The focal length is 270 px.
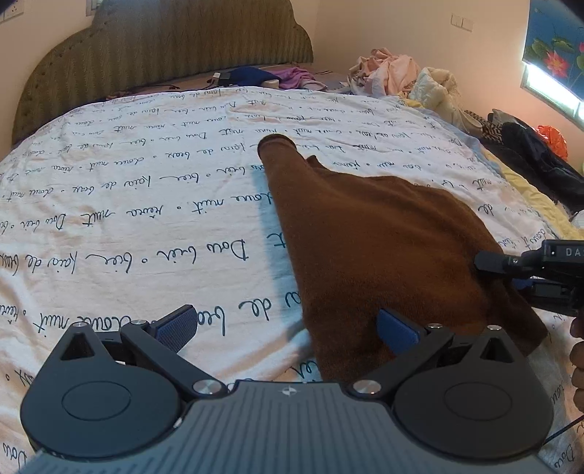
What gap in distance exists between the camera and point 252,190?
300 mm

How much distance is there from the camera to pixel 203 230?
244 mm

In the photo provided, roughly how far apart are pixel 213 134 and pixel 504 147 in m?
0.772

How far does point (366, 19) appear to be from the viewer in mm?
1505

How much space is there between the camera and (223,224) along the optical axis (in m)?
0.253

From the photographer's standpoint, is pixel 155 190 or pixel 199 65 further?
pixel 199 65

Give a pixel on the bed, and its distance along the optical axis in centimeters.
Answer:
[145, 218], 24.5 centimeters

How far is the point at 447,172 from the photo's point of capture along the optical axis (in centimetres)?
37.9

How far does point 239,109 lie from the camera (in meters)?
0.490

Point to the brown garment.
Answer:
(383, 251)

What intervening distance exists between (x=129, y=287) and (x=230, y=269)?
8.4cm

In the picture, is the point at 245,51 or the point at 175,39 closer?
the point at 175,39

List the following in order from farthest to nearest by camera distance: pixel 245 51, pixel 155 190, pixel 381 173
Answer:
pixel 245 51, pixel 381 173, pixel 155 190

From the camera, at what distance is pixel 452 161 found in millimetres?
419

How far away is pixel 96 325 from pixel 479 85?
230.4 centimetres

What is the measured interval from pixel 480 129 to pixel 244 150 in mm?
770

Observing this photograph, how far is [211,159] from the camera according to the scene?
34.7 cm

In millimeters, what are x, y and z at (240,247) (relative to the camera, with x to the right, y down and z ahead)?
(-41, 2, 234)

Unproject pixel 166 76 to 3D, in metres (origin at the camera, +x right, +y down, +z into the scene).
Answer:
(-0.539, -0.751, 0.958)
